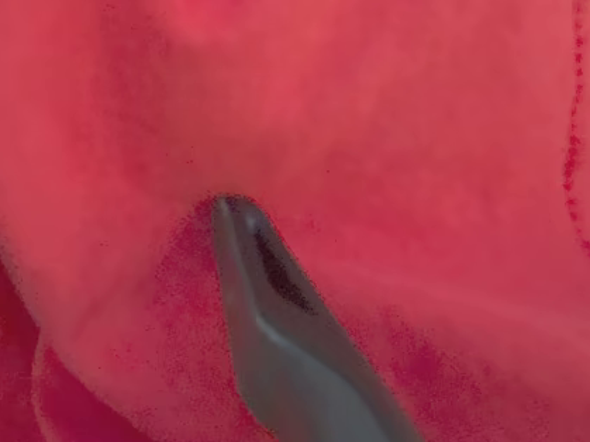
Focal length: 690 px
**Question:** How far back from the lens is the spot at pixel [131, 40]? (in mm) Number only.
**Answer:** 92

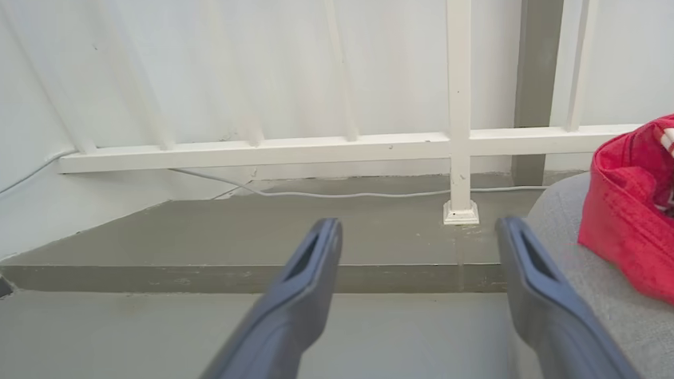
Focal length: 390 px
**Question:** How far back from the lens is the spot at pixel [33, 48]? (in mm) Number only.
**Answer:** 817

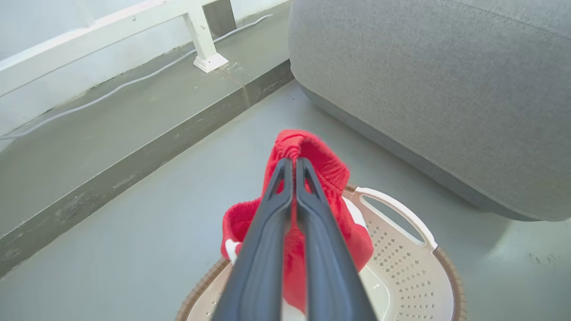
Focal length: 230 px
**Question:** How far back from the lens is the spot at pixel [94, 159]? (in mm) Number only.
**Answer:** 455

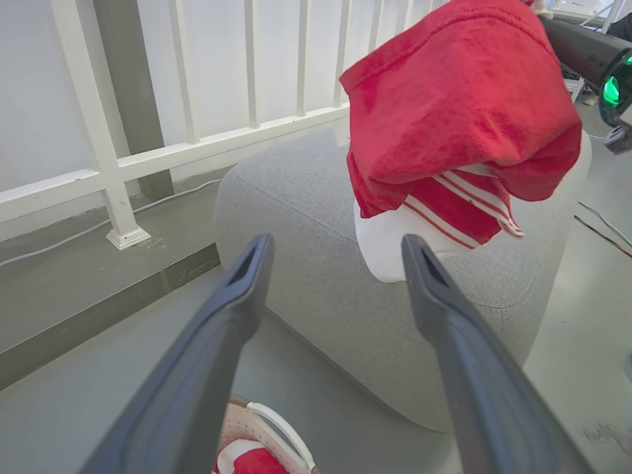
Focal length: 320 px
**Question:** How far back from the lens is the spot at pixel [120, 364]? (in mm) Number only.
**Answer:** 596

